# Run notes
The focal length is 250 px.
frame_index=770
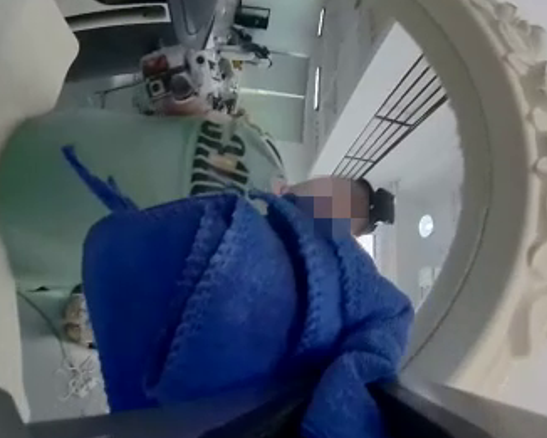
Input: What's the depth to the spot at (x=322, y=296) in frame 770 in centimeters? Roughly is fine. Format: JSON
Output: {"value_cm": 10}
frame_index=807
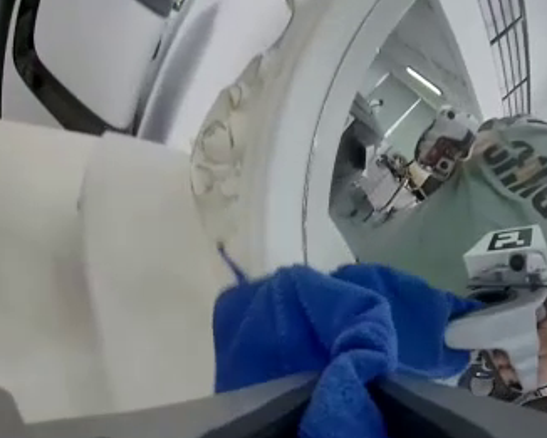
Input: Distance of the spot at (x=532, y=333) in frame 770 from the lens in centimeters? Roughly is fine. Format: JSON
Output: {"value_cm": 7}
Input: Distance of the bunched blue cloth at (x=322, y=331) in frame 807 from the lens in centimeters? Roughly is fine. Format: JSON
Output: {"value_cm": 10}
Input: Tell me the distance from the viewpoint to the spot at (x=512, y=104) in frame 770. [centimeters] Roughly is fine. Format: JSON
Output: {"value_cm": 11}
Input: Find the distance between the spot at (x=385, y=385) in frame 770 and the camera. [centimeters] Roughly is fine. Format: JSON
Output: {"value_cm": 7}
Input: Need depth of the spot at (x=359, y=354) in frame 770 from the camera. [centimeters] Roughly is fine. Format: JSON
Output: {"value_cm": 8}
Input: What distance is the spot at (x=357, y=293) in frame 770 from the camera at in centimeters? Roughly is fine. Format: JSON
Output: {"value_cm": 10}
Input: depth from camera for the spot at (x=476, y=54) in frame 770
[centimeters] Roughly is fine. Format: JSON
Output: {"value_cm": 13}
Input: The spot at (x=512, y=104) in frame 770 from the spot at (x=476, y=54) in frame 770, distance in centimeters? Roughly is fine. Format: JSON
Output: {"value_cm": 5}
